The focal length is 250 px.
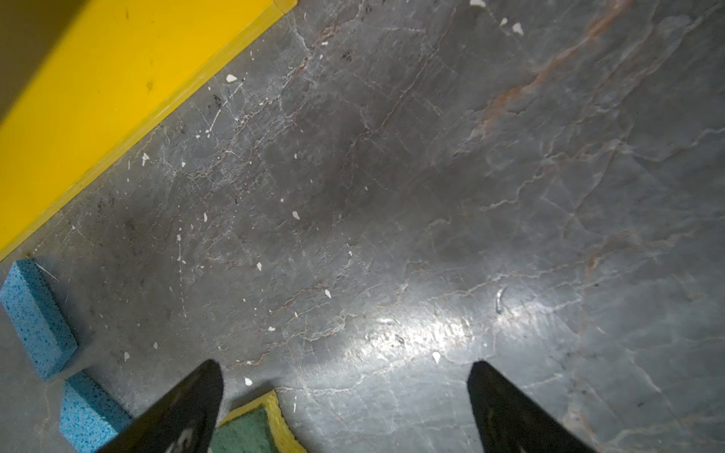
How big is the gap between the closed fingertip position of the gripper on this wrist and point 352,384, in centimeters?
10.4

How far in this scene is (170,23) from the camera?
18.3 centimetres

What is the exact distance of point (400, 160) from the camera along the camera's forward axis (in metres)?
0.153

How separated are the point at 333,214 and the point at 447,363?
114mm

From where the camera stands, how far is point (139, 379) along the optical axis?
266 millimetres

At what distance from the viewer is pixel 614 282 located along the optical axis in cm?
12.6

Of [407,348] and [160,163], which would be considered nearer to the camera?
[407,348]

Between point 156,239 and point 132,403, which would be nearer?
point 156,239

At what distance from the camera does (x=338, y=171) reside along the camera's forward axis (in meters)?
0.166

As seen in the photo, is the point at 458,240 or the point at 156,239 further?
the point at 156,239

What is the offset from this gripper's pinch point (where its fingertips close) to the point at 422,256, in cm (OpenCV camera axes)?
(4.7, -3.3, 6.1)

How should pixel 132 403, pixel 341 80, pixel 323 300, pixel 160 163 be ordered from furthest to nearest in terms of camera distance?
pixel 132 403 > pixel 160 163 > pixel 323 300 > pixel 341 80

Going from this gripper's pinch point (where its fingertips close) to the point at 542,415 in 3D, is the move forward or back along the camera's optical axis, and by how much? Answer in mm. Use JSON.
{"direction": "back", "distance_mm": 29}

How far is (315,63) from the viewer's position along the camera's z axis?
16.3cm

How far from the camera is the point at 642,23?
0.367ft

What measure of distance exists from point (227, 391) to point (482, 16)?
1.014 ft

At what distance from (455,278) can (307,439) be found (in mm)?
168

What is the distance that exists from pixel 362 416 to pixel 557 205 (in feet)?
0.579

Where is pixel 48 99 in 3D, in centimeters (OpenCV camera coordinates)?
(-28.3, -11.4, 24.1)

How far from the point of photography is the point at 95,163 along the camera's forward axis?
231 mm

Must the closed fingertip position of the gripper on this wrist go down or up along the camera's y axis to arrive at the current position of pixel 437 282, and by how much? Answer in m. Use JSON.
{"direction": "up", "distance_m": 0.019}

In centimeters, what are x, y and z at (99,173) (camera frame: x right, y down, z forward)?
(-23.8, -4.8, 24.6)

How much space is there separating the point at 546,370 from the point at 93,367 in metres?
0.441

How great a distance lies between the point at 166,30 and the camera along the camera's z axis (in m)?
0.185

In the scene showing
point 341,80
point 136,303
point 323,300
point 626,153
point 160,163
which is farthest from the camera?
point 136,303

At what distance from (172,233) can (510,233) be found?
0.841ft

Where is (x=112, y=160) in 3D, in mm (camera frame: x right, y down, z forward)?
(-216, -58, 236)
